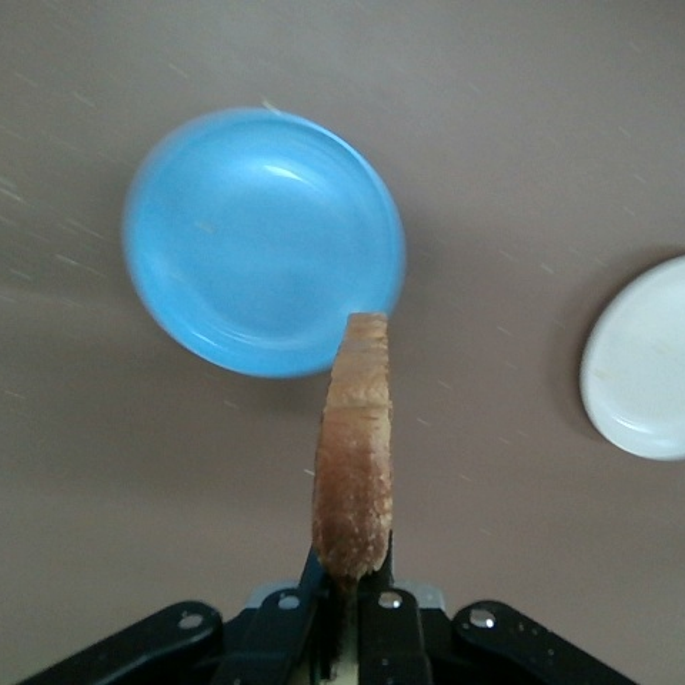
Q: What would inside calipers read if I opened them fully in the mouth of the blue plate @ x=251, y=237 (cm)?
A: 18.8
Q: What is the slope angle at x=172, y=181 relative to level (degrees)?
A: 25
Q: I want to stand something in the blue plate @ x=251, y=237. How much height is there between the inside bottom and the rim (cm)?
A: 1.7
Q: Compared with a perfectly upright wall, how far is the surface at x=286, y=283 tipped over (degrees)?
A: 89
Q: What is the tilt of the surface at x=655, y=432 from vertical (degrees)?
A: 68
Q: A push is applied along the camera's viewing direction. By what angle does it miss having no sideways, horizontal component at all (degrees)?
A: 22
